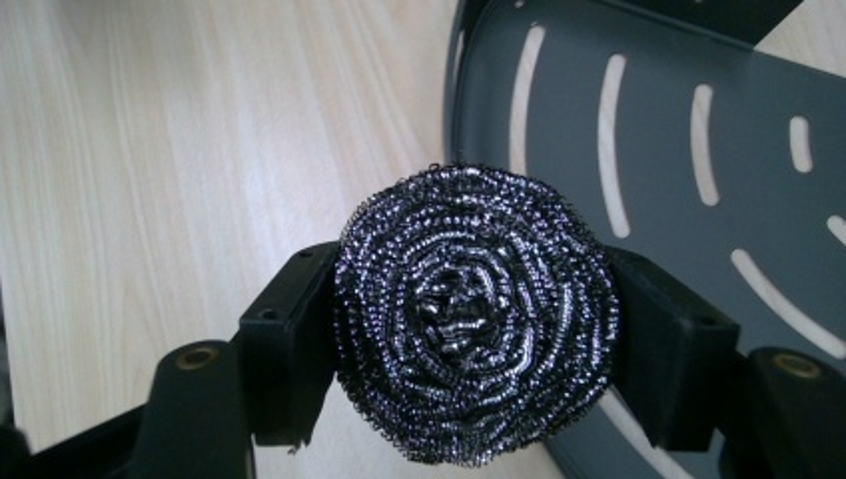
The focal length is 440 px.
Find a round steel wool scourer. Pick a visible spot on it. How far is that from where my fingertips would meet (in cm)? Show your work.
Where the fingertips would meet: at (456, 264), depth ≈ 11.2 cm
Round steel wool scourer: at (477, 318), depth ≈ 7.8 cm
Forward = object depth − fingertip depth = 7.8 − 11.2 = -3.4 cm
Right of the fingertips ≈ 0.1 cm
Down from the fingertips ≈ 0.8 cm
Total distance = √(forward² + right² + down²) = √((-3.4)² + 0.1² + 0.8²) = 3.5 cm
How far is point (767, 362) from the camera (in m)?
0.063
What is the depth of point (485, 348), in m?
0.078
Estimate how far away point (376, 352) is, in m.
0.080
